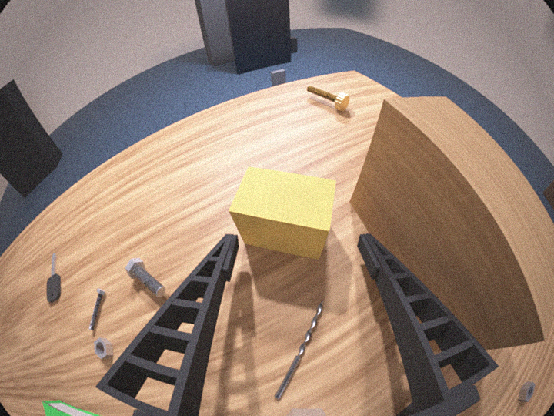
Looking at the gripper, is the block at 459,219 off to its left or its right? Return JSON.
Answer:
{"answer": "right"}
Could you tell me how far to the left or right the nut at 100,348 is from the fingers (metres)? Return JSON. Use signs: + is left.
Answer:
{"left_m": 0.127}
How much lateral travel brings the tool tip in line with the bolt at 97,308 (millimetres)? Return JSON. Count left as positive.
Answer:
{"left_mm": 135}
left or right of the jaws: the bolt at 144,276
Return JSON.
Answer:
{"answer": "left"}
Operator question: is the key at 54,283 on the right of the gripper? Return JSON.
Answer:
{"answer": false}
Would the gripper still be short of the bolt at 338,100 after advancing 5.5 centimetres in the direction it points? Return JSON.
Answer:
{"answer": true}
